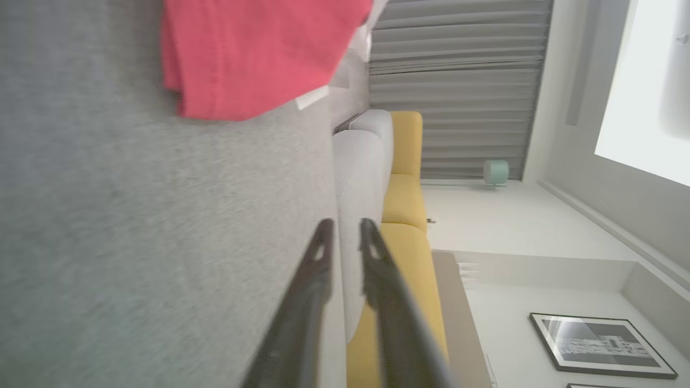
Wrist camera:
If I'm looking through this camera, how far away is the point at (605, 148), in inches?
96.1in
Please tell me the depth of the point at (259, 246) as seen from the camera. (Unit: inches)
7.2in
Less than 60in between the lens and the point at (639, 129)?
No
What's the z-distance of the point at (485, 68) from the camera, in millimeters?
3128mm
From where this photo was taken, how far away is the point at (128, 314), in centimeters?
10.1cm
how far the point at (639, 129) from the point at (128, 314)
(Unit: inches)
135.1in
